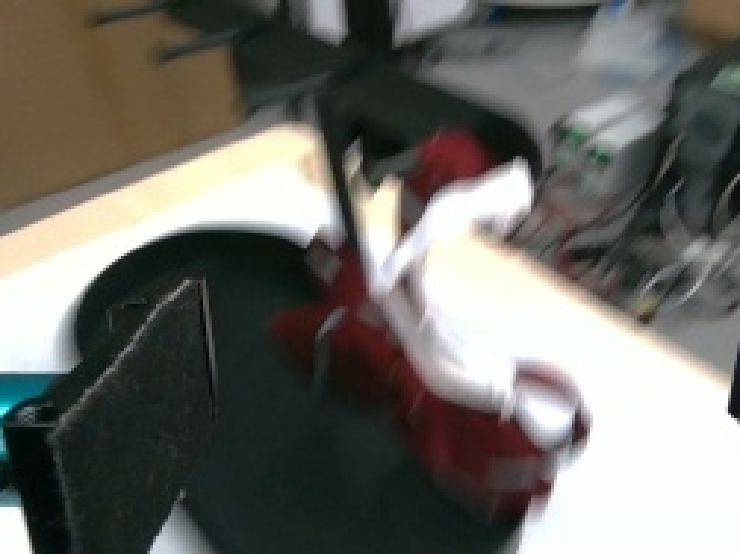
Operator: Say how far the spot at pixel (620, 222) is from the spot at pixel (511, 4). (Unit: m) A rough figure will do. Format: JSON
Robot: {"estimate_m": 1.6}
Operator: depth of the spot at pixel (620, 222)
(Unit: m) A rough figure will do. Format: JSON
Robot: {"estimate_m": 1.5}
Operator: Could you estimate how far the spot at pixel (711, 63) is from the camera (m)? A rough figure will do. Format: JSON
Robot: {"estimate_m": 1.4}
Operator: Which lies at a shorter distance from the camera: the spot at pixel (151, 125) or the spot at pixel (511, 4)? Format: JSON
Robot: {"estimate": "spot at pixel (151, 125)"}
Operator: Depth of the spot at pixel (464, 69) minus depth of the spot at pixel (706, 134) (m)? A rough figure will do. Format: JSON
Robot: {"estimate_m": 1.0}
